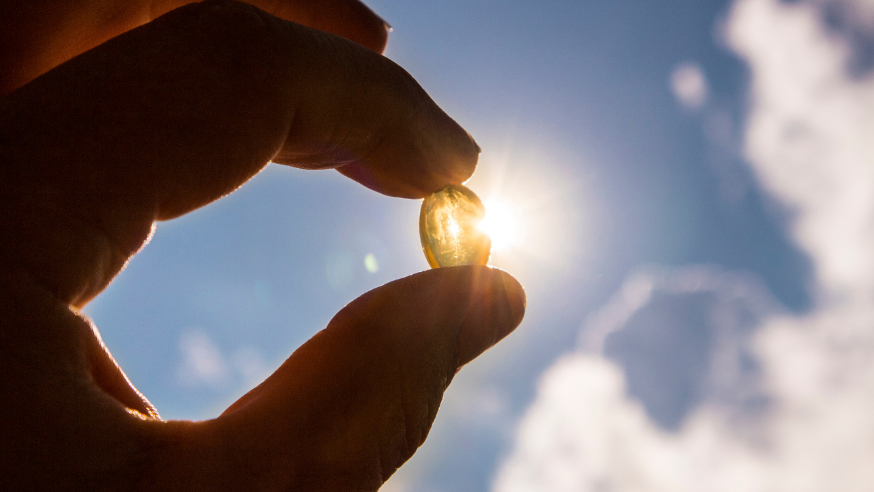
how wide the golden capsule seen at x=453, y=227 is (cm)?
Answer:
Best guess: 1.1 cm.
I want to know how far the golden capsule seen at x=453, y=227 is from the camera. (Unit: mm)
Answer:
Close to 87 mm.
